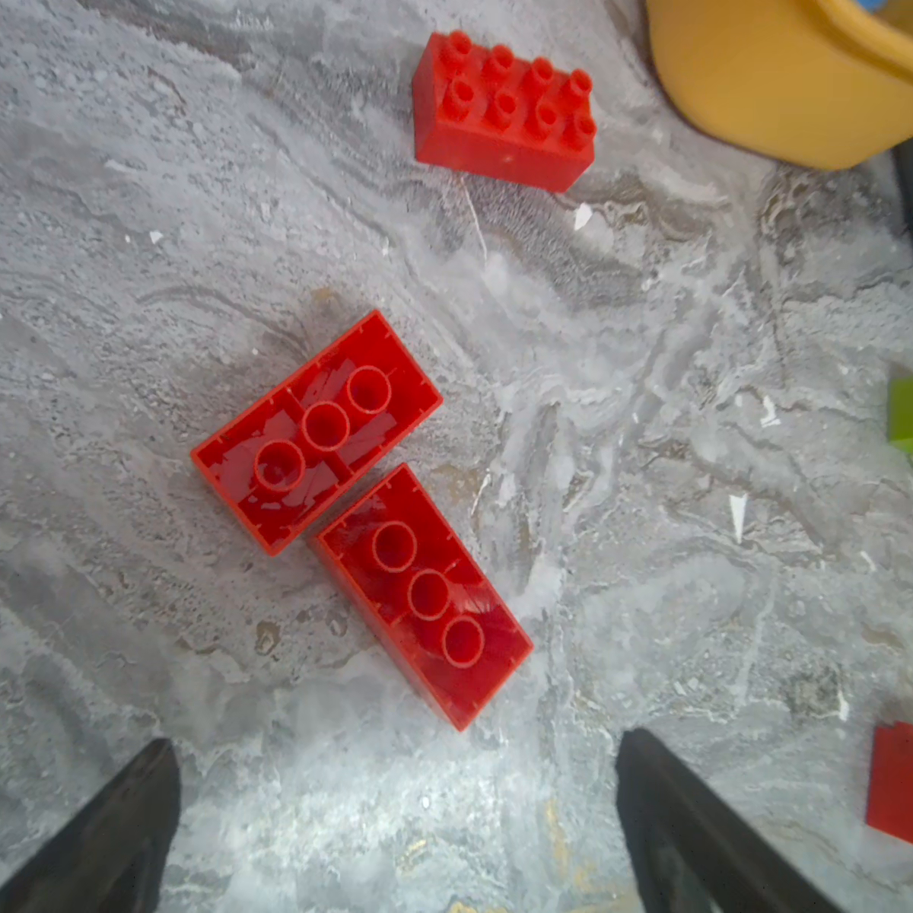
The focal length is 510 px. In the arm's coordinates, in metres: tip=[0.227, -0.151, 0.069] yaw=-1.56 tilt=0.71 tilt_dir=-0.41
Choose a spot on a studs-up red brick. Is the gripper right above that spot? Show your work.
Studs-up red brick: at (501, 112)
Spot straight below the gripper: (326, 691)
Gap right in the picture: about 0.050 m
Gap up in the picture: about 0.171 m
Picture right, in the arm's axes = (cos(yaw), sin(yaw)) = (cos(-1.56), sin(-1.56)) = (0.011, -1.000)
Picture up, in the arm's axes = (-sin(yaw), cos(yaw)) = (1.000, 0.011)
Move = gap right * picture right + gap up * picture up = 0.050 * (0.011, -1.000) + 0.171 * (1.000, 0.011) = (0.172, -0.048) m
Goal = tip + move = (0.227, -0.151) + (0.172, -0.048) = (0.399, -0.199) m
Length of the move = sqrt(0.172^2 + (-0.048)^2) = 0.179 m
Lined up (within 0.02 m)? 0.179 >= 0.02, so no
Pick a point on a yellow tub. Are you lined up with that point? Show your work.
Yellow tub: at (811, 81)
Spot straight below the gripper: (326, 691)
Gap right in the picture: about 0.173 m
Gap up in the picture: about 0.203 m
Picture right, in the arm's axes = (cos(yaw), sin(yaw)) = (cos(-1.56), sin(-1.56)) = (0.011, -1.000)
Picture up, in the arm's axes = (-sin(yaw), cos(yaw)) = (1.000, 0.011)
Move = gap right * picture right + gap up * picture up = 0.173 * (0.011, -1.000) + 0.203 * (1.000, 0.011) = (0.205, -0.171) m
Goal = tip + move = (0.227, -0.151) + (0.205, -0.171) = (0.432, -0.322) m
Length of the move = sqrt(0.205^2 + (-0.171)^2) = 0.267 m
Lined up (within 0.02 m)? 0.267 >= 0.02, so no
